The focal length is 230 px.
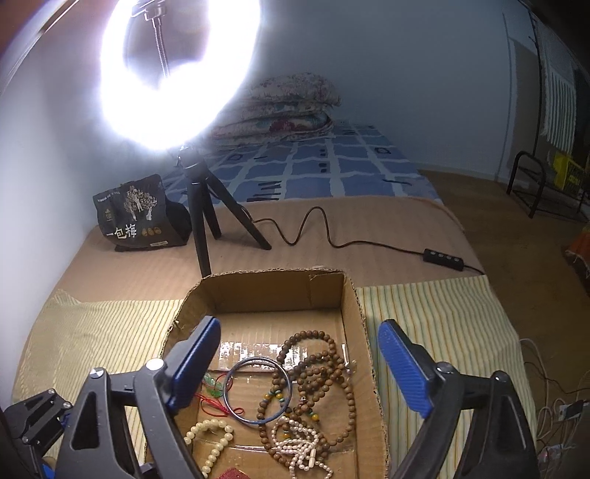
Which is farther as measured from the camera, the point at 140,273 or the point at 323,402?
the point at 140,273

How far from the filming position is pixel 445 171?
4.463 ft

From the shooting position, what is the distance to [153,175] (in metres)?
0.319

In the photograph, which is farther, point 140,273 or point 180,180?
point 180,180

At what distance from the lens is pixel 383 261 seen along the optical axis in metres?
0.319

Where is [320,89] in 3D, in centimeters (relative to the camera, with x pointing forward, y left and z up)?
(75.1, -9.8, 69.3)

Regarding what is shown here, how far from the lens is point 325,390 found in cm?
17.8

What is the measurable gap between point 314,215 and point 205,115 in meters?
0.281

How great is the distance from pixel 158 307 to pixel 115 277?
0.591ft

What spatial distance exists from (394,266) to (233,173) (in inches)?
23.37

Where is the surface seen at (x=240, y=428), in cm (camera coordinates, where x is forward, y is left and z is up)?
(16.6, 5.3, -16.4)

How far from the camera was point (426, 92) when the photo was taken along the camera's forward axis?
3.326 feet

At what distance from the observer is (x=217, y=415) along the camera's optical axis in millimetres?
175

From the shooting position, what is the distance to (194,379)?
74mm

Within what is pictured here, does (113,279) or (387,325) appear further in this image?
(113,279)

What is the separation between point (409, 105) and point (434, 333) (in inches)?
59.61

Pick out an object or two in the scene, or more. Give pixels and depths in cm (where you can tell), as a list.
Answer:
- open cardboard box (273, 291): 24.7 cm
- cream bead bracelet (212, 440)
- blue bangle (258, 391)
- black tripod (205, 206)
- black printed bag (140, 217): 36.8 cm
- pearl strand (302, 448)

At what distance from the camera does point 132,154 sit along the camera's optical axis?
65.1cm
